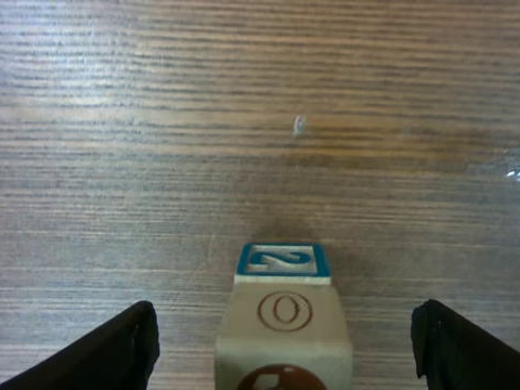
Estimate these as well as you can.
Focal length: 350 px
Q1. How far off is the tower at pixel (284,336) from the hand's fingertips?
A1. Approx. 18 millimetres.

